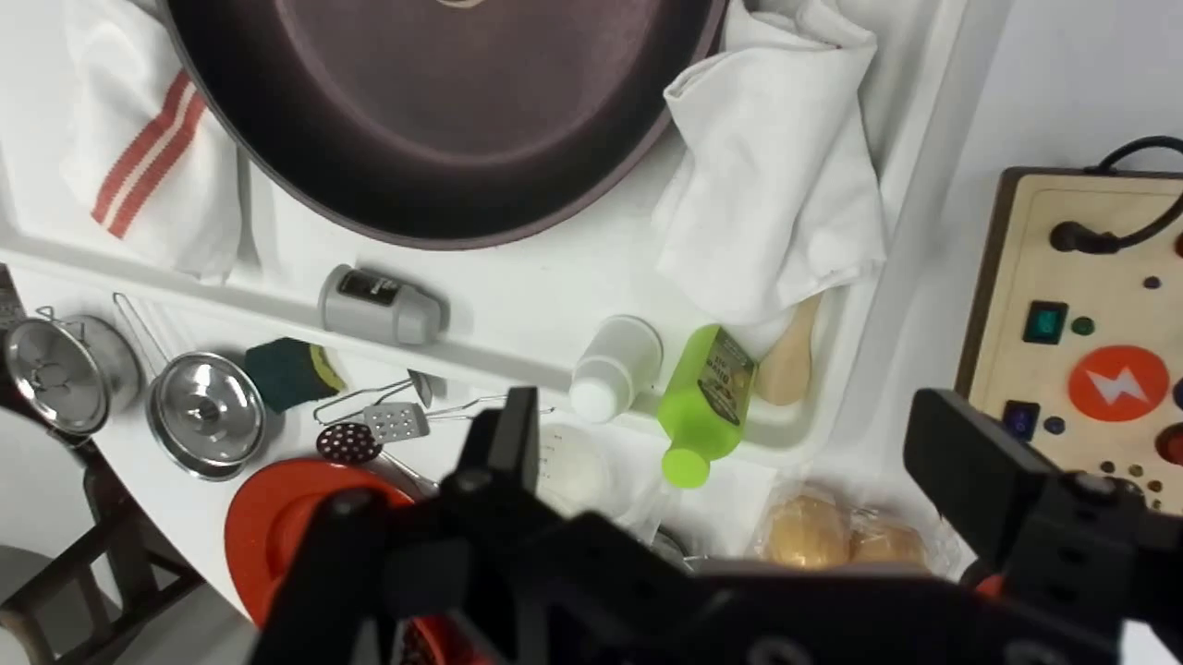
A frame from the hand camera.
Width-wise, the white bottle at <616, 365> comes in at 1.7 inches.
Of the grey shaker at <380, 304> and the green bottle at <707, 397>, the one farther from the camera is the grey shaker.
From the lens, the white bottle at <616, 365> is about 14.9 inches away.
Comparing the plain white cloth at <772, 156> with the wooden spoon at <790, 360>, the object at greater depth is the wooden spoon.
